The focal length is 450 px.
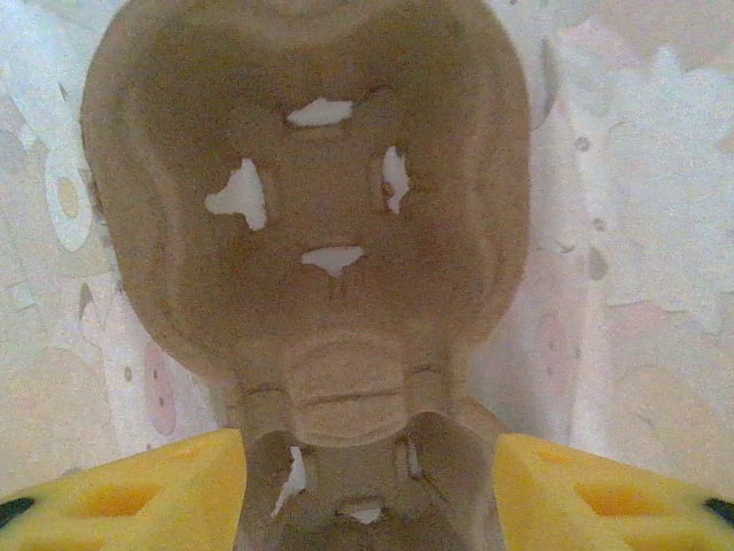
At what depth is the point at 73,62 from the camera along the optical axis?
0.450 ft

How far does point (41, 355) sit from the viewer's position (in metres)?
0.163

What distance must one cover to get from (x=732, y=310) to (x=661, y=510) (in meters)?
0.154

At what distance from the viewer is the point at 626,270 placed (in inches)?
6.72

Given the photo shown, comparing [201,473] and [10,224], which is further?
[10,224]

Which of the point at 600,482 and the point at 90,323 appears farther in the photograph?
the point at 90,323

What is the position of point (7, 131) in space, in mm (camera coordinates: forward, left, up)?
(141, 113, 46)

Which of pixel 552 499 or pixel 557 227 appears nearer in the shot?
pixel 552 499

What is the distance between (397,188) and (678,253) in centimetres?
11.2

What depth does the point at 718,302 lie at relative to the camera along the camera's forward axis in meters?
0.177

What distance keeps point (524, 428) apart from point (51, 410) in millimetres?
183

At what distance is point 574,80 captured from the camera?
14.9 cm

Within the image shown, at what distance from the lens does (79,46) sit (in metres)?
0.136

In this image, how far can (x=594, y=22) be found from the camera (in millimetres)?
145

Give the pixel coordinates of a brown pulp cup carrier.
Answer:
(311, 230)

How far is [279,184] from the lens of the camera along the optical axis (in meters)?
0.143

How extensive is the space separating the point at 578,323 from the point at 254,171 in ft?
0.434

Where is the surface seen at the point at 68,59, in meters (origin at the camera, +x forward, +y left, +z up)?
(0.137, 0.091, 0.067)
